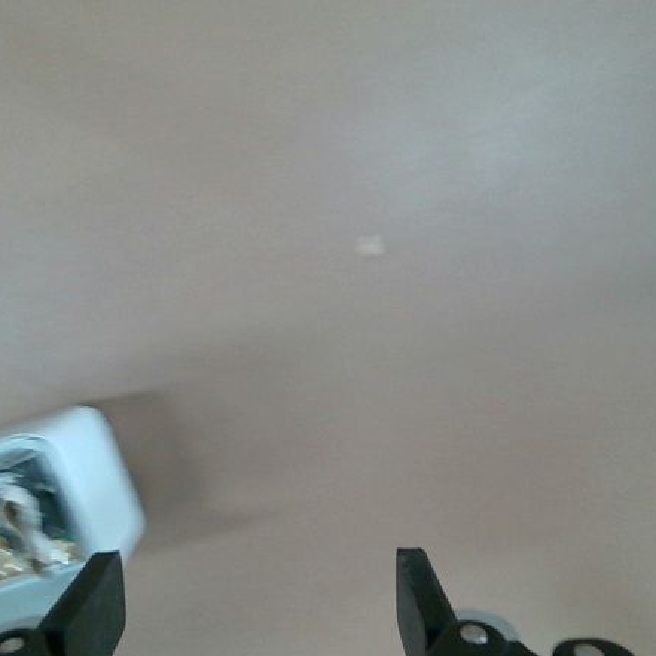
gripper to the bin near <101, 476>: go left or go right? Pretty sure it's left.
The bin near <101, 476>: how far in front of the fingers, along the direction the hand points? Around 33.9 cm forward.
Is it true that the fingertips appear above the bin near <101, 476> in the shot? No.
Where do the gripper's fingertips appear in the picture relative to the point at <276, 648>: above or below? In the picture, the gripper's fingertips are above the point at <276, 648>.
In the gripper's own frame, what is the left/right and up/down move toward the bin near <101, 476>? It's 16.0 cm left and 8.4 cm down in the gripper's frame.
